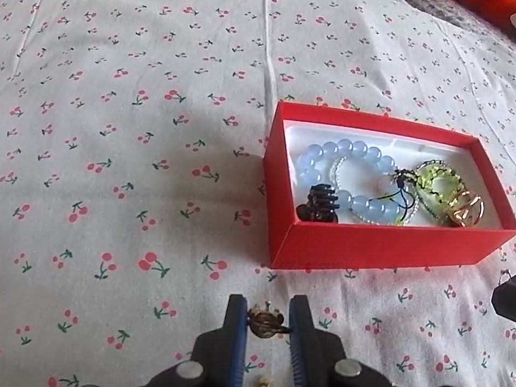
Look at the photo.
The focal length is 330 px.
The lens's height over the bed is 18 centimeters.
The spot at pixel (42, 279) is 0 centimeters above the bed.
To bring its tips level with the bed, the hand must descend 5 centimeters.
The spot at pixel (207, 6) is 2 centimeters above the bed.
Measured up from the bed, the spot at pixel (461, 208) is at 4 centimeters.
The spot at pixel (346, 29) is 2 centimeters above the bed.
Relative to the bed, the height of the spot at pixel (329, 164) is 3 centimeters.
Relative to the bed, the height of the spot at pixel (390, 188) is 3 centimeters.
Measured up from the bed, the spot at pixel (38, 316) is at 0 centimeters.
